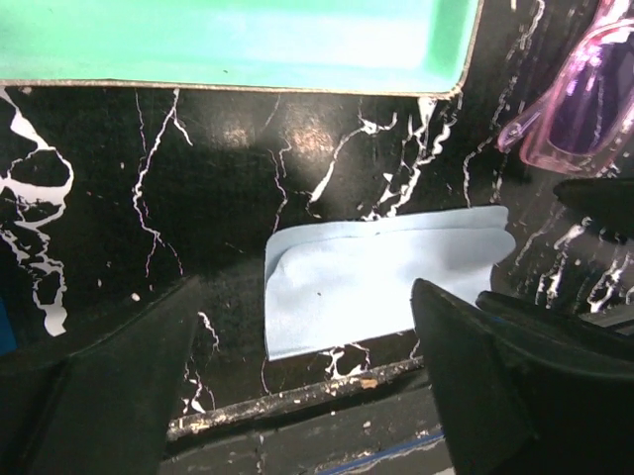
How big is the gap between the gripper tips and the light blue cloth at pixel column 340, row 284?
~49 mm.
